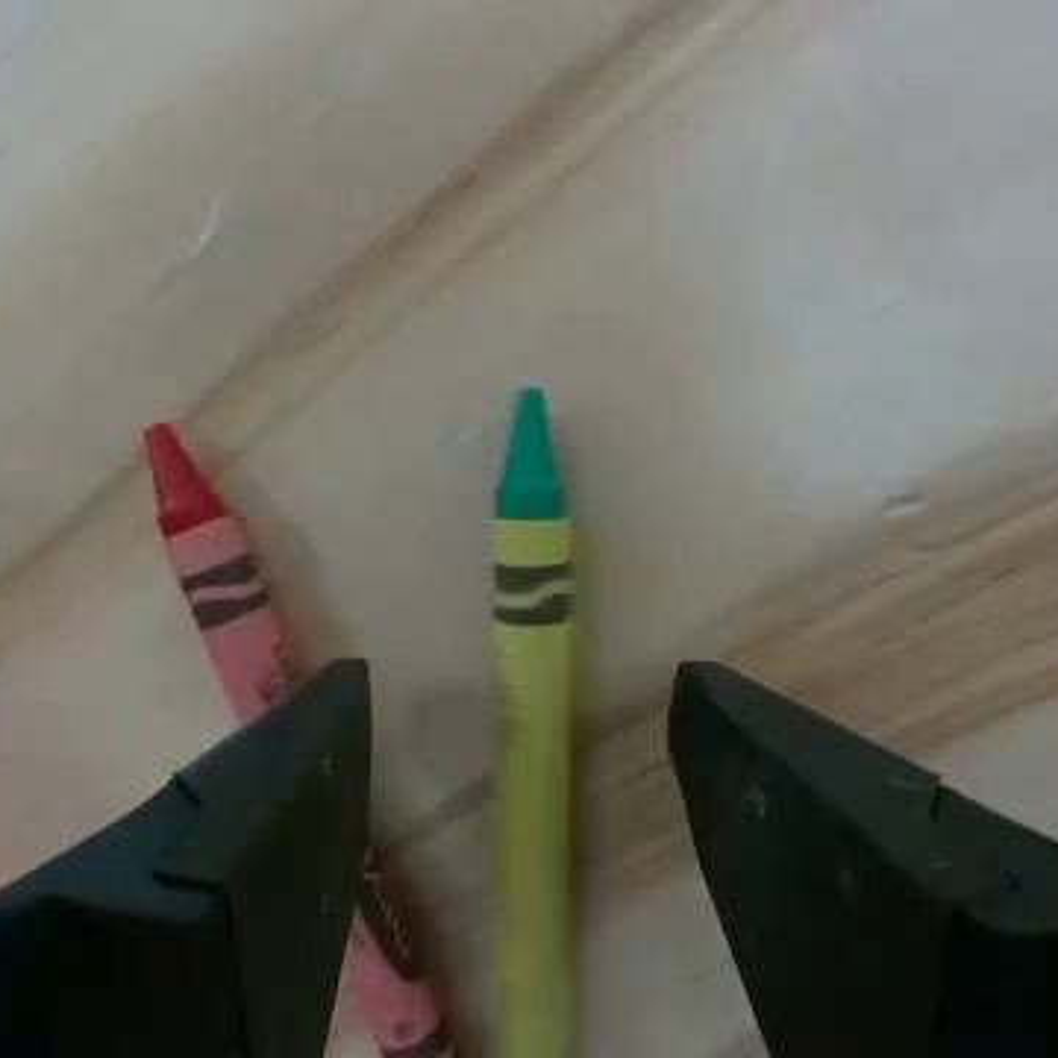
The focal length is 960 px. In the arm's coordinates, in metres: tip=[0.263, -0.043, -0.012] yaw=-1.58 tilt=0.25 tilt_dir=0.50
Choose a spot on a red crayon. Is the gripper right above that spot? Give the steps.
Red crayon: pixel (210, 553)
Going straight down, the gripper lands at: (531, 703)
Error right in the image ≈ -0.036 m
Error up in the image ≈ 0.018 m
Image right, in the arm's axes = (cos(yaw), sin(yaw)) = (cos(-1.58), sin(-1.58)) = (-0.009, -1.000)
Image up, in the arm's axes = (-sin(yaw), cos(yaw)) = (1.000, -0.009)
Move = error right · image right + error up · image up = -0.036 · (-0.009, -1.000) + 0.018 · (1.000, -0.009) = (0.018, 0.036) m
New position = tip + move = (0.263, -0.043) + (0.018, 0.036) = (0.281, -0.007) m
Length of the move = √(0.018² + 0.036²) = 0.040 m
Lined up (within 0.02 m)? 0.040 ≥ 0.02, so no
